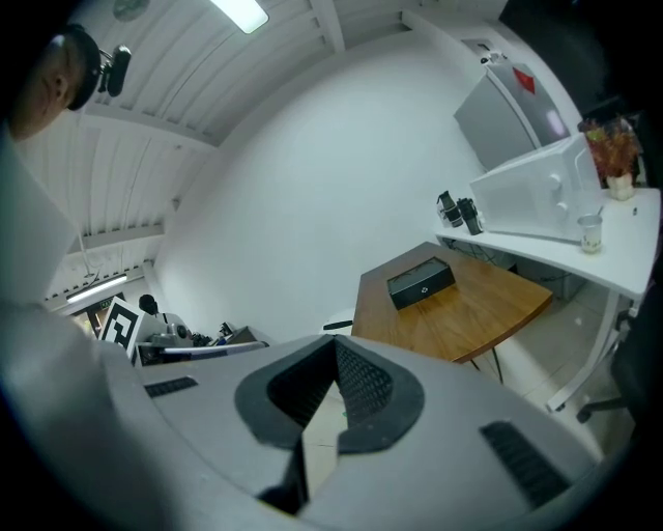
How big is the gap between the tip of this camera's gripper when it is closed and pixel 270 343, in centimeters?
206.6

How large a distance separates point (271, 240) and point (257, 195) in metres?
0.449

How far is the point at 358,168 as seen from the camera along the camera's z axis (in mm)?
1085

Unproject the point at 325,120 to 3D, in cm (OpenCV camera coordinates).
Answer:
(-5.9, -117.5, 103.4)

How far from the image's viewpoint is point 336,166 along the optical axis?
1.118 metres

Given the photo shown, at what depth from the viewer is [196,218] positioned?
1.581m

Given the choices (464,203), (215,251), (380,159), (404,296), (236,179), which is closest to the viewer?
(404,296)

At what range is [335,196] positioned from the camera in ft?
3.868

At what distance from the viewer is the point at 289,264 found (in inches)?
55.59

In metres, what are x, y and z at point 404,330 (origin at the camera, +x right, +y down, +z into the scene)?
(0.222, 0.211, 0.440)

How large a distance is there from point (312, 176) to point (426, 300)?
1184 mm

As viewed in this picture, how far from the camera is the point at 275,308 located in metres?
1.587

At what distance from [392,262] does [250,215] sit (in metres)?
1.353

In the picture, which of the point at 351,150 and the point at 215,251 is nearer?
the point at 351,150

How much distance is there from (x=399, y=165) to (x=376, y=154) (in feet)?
0.633

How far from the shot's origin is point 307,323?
153.3 cm

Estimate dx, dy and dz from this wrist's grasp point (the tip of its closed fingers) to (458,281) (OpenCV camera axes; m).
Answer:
(0.462, 0.016, 0.371)

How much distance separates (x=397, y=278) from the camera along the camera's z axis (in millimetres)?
649

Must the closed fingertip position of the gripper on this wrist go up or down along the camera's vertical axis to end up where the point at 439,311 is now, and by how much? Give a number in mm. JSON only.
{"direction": "down", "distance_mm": 98}

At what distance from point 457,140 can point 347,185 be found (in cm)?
96.5

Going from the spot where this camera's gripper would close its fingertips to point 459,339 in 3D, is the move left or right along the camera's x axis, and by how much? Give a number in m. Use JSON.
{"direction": "right", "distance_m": 0.306}

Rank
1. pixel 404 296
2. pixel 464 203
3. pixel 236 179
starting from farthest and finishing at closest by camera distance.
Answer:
pixel 236 179
pixel 464 203
pixel 404 296

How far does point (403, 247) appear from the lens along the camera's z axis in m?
1.152

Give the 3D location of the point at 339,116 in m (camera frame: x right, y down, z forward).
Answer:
(0.051, -1.190, 1.002)

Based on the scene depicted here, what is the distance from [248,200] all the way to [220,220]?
0.467 metres

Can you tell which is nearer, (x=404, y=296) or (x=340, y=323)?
(x=404, y=296)

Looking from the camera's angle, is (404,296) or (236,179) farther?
(236,179)
